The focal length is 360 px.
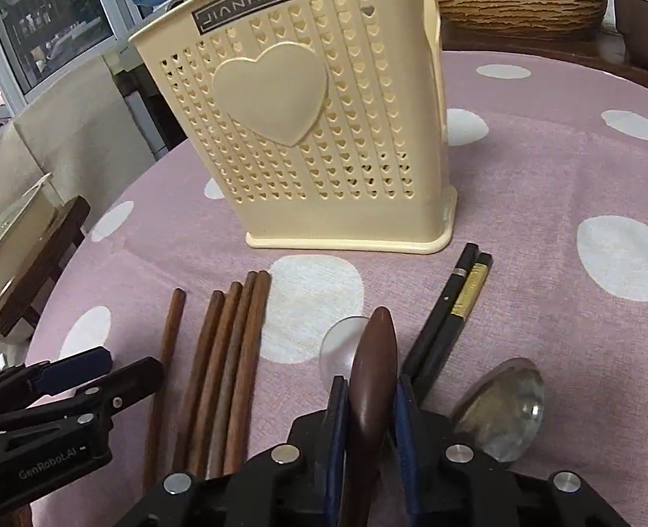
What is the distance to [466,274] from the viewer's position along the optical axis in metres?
0.158

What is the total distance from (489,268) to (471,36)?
1.976 ft

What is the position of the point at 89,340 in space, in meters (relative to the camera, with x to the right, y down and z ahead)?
(-0.187, 0.054, 0.230)

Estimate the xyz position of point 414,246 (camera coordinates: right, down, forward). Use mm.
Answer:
(47, -9, 183)

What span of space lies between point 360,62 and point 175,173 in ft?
1.098

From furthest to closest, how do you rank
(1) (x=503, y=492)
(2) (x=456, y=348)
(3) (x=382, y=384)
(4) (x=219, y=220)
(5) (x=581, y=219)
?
(4) (x=219, y=220) → (5) (x=581, y=219) → (2) (x=456, y=348) → (3) (x=382, y=384) → (1) (x=503, y=492)

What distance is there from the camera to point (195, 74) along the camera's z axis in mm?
143

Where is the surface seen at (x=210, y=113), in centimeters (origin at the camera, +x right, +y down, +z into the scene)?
(-5.8, -7.5, 16.0)

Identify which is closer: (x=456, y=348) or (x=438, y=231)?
(x=456, y=348)

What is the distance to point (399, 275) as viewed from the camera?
0.177m

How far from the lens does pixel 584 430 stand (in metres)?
0.094

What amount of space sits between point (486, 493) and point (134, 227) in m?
0.371

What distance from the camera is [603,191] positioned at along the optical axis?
172 millimetres

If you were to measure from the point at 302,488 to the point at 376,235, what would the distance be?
5.62 inches

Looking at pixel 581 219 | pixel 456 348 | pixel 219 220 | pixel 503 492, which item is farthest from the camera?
pixel 219 220

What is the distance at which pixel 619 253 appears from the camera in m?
0.140

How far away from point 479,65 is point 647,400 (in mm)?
446

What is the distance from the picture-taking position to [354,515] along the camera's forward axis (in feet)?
0.292

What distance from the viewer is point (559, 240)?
15.9 cm

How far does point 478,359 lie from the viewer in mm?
132

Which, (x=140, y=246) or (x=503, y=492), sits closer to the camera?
(x=503, y=492)

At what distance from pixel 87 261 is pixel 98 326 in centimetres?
13.0

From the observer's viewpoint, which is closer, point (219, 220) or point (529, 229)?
point (529, 229)
